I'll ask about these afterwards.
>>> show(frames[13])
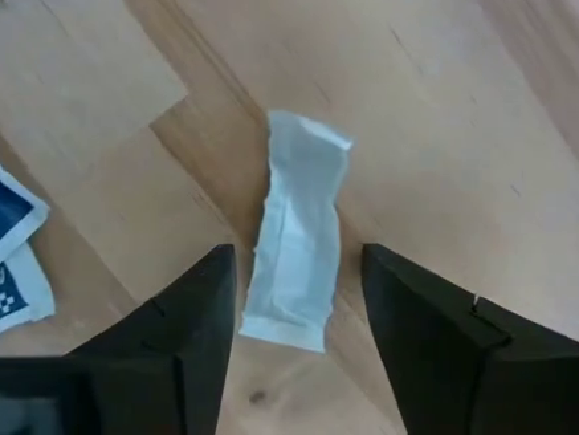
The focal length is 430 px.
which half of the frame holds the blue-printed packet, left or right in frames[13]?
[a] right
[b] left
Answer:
b
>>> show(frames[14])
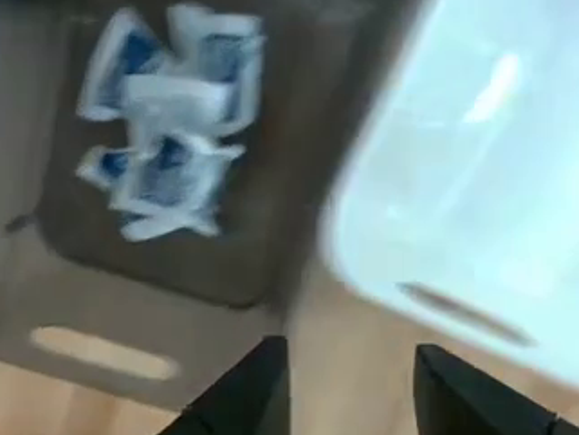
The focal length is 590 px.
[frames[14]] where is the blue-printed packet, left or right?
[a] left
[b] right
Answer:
a
